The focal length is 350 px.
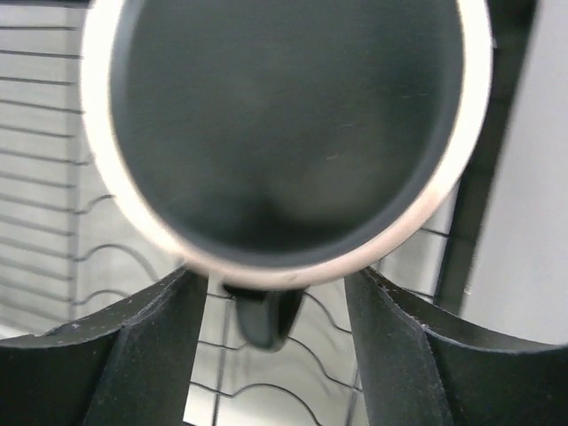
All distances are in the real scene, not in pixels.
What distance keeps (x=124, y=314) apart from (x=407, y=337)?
67mm

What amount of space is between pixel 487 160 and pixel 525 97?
0.109ft

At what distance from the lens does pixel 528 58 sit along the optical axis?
163mm

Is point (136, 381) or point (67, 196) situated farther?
point (67, 196)

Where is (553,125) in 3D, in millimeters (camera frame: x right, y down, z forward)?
(129, -43, 164)

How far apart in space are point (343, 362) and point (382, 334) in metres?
0.135

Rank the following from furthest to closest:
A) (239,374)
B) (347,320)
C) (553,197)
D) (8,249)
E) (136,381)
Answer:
(8,249), (239,374), (347,320), (553,197), (136,381)

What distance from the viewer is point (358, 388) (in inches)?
8.41

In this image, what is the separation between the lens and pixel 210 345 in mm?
236

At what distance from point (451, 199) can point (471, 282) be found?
4.7cm

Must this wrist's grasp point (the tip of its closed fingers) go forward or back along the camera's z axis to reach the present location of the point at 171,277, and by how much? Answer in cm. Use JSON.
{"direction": "back", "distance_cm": 3.6}

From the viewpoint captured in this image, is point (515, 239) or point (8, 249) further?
point (8, 249)

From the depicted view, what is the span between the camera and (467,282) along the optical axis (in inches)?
7.34

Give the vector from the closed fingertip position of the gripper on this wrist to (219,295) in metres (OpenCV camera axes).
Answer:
(-0.039, 0.032, 0.080)

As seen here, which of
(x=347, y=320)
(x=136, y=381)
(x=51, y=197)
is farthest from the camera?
(x=51, y=197)

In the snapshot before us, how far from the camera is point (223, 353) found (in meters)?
0.234

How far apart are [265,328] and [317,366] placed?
11.1 centimetres

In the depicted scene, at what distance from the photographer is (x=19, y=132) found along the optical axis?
0.258 metres

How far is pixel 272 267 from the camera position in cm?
9.2

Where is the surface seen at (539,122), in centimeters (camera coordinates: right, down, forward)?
(12.3, -4.5, 16.6)

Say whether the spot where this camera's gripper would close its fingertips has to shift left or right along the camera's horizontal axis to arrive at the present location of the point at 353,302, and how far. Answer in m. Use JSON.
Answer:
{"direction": "right", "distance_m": 0.030}

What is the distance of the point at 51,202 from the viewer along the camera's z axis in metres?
0.257

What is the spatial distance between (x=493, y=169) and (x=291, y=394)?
0.181 m

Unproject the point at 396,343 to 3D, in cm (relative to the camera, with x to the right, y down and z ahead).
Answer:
(2.7, 3.1, 8.3)

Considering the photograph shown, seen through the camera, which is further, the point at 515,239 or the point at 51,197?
the point at 51,197

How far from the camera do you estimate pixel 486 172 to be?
0.175 metres

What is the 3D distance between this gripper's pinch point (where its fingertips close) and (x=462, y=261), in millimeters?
106
